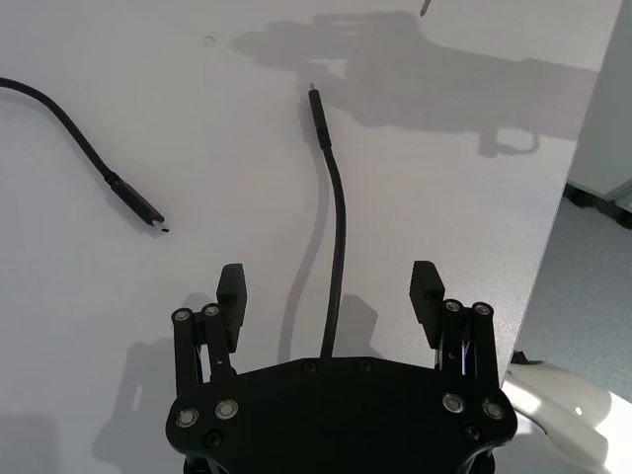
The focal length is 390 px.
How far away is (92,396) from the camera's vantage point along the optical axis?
0.15m

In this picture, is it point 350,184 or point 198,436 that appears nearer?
point 198,436

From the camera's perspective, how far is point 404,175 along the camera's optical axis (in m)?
0.23

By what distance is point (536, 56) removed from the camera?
0.29m

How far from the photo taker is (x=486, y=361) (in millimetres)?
128

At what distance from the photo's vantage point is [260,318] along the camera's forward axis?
0.18 m

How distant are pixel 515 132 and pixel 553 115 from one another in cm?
3.8

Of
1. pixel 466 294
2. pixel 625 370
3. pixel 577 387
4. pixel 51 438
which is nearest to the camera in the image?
pixel 51 438

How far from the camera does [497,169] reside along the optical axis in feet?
0.79

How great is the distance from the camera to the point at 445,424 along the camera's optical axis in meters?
0.10

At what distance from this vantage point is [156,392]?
0.15 meters

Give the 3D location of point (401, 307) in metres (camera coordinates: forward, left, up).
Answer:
(0.194, -0.043, -0.034)

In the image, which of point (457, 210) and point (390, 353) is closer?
point (390, 353)

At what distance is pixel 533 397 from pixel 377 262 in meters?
0.67

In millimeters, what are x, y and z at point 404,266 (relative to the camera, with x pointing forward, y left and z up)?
(204, -47, -14)

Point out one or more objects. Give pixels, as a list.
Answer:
- data cable [338, 213]

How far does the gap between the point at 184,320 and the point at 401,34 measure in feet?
0.82

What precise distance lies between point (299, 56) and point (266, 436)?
0.23 metres
